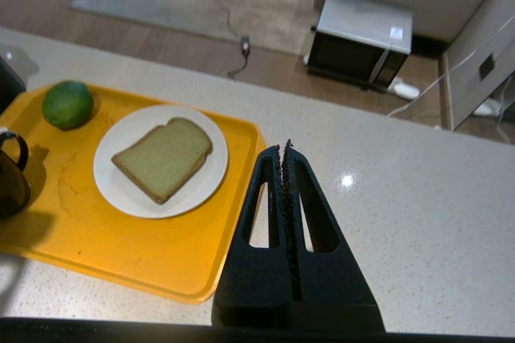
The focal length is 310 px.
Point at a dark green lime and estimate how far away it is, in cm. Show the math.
Location: (67, 104)
Edges: (48, 123), (88, 88)
Size in pixels = √((88 - 48)² + (123 - 88)²) = 53 px
Physical size ≈ 8.1 cm
Depth = focal length × physical size / size in pixels = 310 × 8.1 / 53 = 47.4 cm
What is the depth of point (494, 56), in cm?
138.9
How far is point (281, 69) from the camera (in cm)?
182.4
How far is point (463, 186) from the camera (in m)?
0.500
